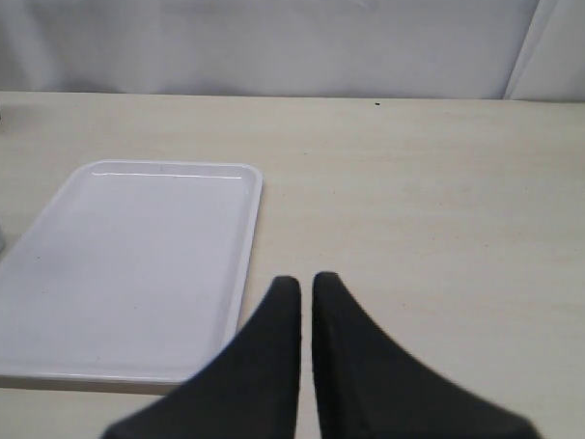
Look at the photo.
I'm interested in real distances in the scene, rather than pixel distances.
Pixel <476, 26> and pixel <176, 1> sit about 39 cm from each other.
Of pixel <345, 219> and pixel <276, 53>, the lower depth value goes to pixel <345, 219>.
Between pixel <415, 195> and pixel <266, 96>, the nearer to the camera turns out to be pixel <415, 195>.
